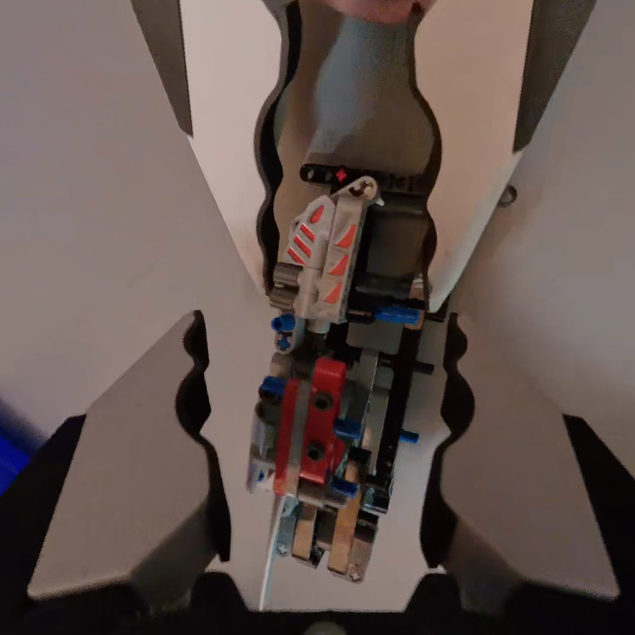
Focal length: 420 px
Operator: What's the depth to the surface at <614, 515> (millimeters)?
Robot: 66 millimeters
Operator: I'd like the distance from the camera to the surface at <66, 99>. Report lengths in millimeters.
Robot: 237 millimeters
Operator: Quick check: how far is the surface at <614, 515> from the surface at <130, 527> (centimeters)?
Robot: 7.9 centimeters
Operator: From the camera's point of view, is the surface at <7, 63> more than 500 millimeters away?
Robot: nope
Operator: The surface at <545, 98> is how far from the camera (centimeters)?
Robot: 10.5 centimeters
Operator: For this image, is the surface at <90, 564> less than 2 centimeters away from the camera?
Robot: nope
